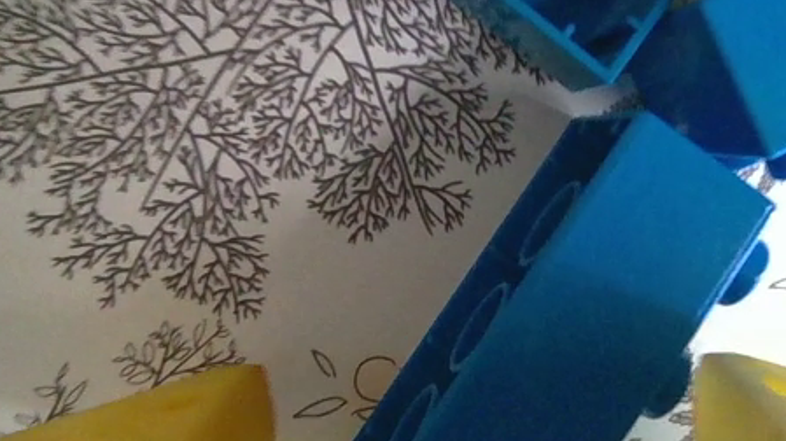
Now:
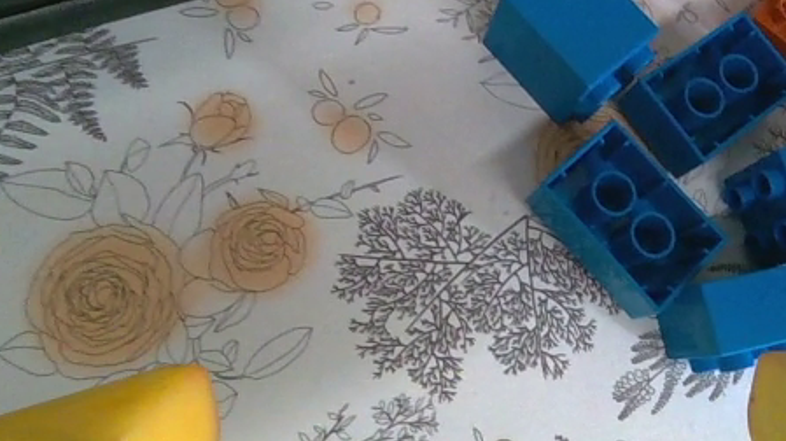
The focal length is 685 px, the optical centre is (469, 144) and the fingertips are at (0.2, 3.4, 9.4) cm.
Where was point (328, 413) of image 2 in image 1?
[36, 389]
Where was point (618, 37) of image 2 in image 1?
out of view
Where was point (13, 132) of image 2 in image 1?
out of view
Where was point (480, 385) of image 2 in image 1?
[307, 275]
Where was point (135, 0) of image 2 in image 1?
out of view
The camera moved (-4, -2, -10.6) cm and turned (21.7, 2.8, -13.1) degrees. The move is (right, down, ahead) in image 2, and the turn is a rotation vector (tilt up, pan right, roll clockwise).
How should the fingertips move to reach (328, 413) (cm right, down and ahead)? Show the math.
Match in image 1: (36, 389)
Lens distortion: small
Without the rotation = (36, 389) rotated by (-21.7, -2.8, 13.1) degrees = (-206, 610)
Parallax in x = -206 - 328 = -534 px
Pixels from centre = -206 - 469 = -675 px
Depth = (focal length * move right - pixels from centre * move ahead) / parallax = (685 * (-4) - (-675) * (-10.6)) / (-534) = (-2740 - 7155) / (-534) = -9895 / (-534) = 18.5 cm
Right of the camera = (x - centre x) * depth / focal length = (328 - 469) * 18.5 / 685 = -3.8 cm
Down from the camera = (y - centre y) * depth / focal length = (413 - 144) * 18.5 / 685 = 7.3 cm
Offset = (right, down, depth) - fingertips = (-3.8, 7.3, 18.5) - (0.2, 3.4, 9.4) = (-4.0, 3.9, 9.1) cm
Between the fingers? no
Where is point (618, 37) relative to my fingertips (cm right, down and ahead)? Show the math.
Match in image 1: out of view, so can't triangulate
Depth ~ 20.0 cm
Right of the camera = (x - centre x) * depth / focal length = (618 - 469) * 20.0 / 685 = 4.4 cm
Down from the camera = (y - centre y) * depth / focal length = (37 - 144) * 20.0 / 685 = -3.1 cm
Offset = (right, down, depth) - fingertips = (4.4, -3.1, 20.0) - (0.2, 3.4, 9.4) = (4.2, -6.5, 10.6) cm
Between the fingers? no
